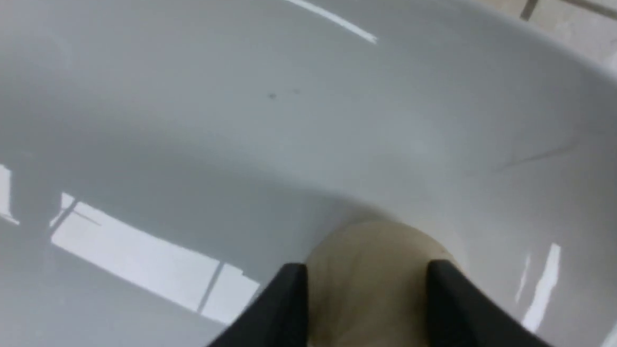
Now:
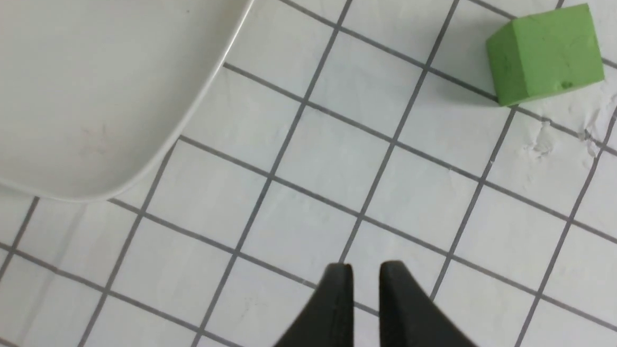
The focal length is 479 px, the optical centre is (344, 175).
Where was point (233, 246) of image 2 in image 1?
out of view
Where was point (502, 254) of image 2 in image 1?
out of view
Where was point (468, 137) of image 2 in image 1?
out of view
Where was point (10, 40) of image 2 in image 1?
out of view
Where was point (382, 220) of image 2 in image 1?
out of view
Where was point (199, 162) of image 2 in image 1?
out of view
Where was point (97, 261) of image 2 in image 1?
out of view
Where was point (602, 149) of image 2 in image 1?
out of view
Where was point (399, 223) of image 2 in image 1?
out of view
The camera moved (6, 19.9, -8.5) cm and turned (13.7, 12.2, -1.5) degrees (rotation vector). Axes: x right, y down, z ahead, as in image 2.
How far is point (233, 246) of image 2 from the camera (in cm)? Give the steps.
Match in image 1: out of view, so can't triangulate
Estimated depth ≈ 23.4 cm
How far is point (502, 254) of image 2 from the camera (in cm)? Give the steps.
Match in image 1: out of view, so can't triangulate
Estimated depth ≈ 24.0 cm
